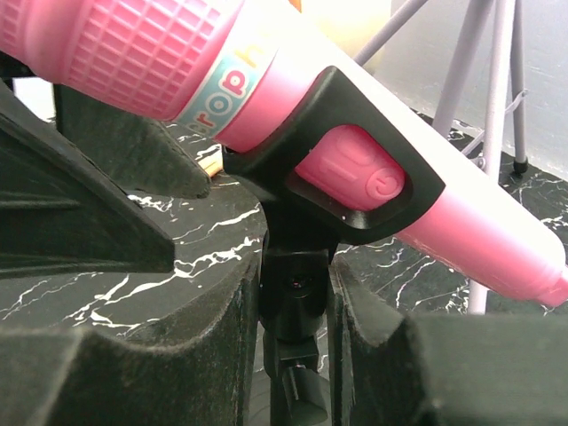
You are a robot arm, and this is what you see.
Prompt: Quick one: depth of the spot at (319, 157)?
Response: 9.0 cm

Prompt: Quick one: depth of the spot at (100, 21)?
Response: 7.1 cm

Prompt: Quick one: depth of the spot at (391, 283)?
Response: 35.7 cm

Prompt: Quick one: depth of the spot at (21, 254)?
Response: 12.7 cm

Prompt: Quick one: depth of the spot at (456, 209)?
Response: 10.3 cm

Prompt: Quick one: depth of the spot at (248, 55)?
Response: 7.6 cm

